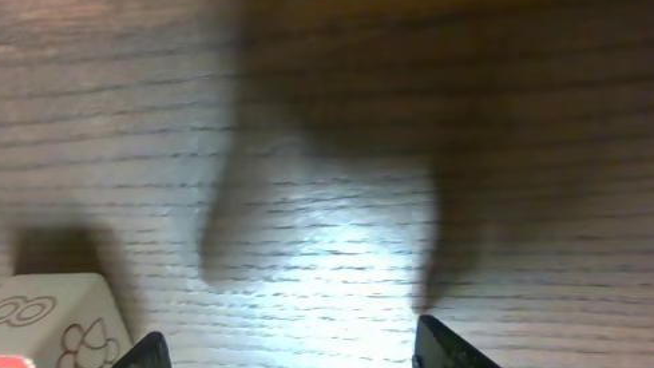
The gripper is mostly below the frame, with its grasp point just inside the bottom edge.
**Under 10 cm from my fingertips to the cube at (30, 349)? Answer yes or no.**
yes

